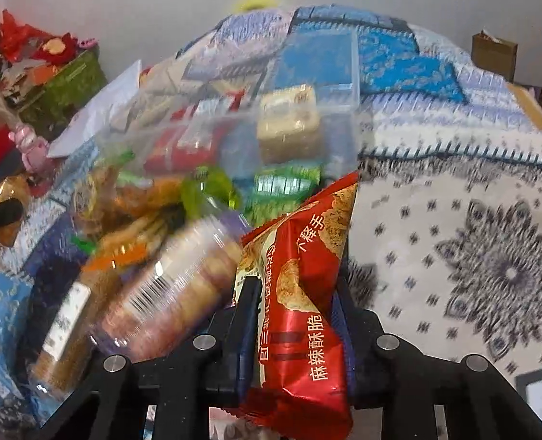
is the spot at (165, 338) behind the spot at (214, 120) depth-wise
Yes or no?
no
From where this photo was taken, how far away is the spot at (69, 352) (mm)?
about 155 millimetres
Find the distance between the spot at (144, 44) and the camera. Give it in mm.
about 1334 millimetres
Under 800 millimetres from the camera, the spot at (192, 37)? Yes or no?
no
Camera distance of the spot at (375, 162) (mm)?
about 242 millimetres
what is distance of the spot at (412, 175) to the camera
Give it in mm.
about 226 millimetres
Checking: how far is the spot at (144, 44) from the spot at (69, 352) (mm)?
about 1684 millimetres
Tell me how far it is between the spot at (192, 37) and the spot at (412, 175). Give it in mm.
about 1499 millimetres
